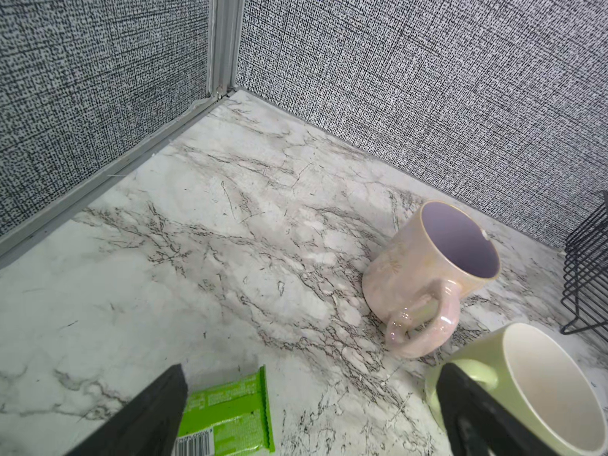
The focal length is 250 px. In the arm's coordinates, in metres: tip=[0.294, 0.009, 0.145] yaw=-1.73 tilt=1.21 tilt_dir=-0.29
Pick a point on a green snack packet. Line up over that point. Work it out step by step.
Green snack packet: at (228, 410)
Where the gripper would land: (248, 428)
Error right in the image ≈ -0.017 m
Error up in the image ≈ 0.008 m
Image right, in the arm's axes = (cos(yaw), sin(yaw)) = (cos(-1.73), sin(-1.73)) = (-0.159, -0.987)
Image up, in the arm's axes = (-sin(yaw), cos(yaw)) = (0.987, -0.159)
Move = error right · image right + error up · image up = -0.017 · (-0.159, -0.987) + 0.008 · (0.987, -0.159) = (0.011, 0.016) m
New position = tip + move = (0.294, 0.009) + (0.011, 0.016) = (0.305, 0.025) m
Length of the move = √(0.011² + 0.016²) = 0.019 m
Lined up before the move (within 0.02 m)? 0.019 < 0.02, so yes
